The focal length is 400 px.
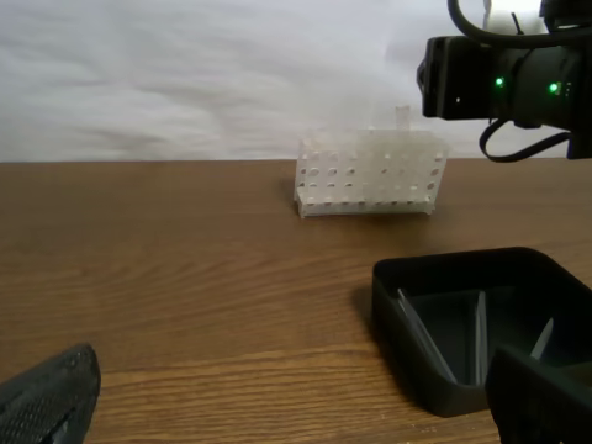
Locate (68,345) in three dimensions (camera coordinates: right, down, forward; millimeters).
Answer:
(-175, 95, 302)

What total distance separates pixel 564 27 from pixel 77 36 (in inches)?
20.44

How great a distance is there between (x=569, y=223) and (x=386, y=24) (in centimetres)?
37.6

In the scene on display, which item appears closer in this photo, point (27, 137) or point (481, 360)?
point (481, 360)

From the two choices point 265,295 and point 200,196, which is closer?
point 265,295

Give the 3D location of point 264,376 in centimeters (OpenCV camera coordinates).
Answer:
(-2.3, 11.5, 29.5)

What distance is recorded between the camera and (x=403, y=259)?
356 millimetres

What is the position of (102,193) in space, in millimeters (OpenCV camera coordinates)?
(-248, -37, 508)

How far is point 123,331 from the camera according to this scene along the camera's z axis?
32.0 centimetres

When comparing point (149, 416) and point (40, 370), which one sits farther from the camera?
point (149, 416)

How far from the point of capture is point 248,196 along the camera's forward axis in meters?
0.54

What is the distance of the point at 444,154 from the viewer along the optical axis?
0.49 m

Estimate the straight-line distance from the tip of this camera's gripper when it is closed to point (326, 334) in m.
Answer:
0.25

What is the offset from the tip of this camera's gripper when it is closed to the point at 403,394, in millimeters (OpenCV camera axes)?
(81, 90, 197)

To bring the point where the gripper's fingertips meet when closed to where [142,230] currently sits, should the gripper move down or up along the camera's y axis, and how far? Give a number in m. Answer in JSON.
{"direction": "up", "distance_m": 0.027}

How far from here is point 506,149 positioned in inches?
28.80

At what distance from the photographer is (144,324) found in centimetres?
32.7

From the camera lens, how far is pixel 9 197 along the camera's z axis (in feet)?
1.57

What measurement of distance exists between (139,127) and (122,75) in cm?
7.4

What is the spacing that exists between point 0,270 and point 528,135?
0.81 meters

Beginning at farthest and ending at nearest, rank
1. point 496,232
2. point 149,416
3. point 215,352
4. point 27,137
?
point 27,137 → point 496,232 → point 215,352 → point 149,416

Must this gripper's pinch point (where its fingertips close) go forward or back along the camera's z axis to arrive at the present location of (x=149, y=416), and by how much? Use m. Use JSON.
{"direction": "forward", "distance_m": 0.164}

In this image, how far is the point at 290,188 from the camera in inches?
22.32

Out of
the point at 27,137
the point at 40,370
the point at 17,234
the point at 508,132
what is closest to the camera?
the point at 40,370

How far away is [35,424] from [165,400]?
0.21 m

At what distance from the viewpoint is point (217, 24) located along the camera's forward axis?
1.726ft

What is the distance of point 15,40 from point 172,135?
0.711ft
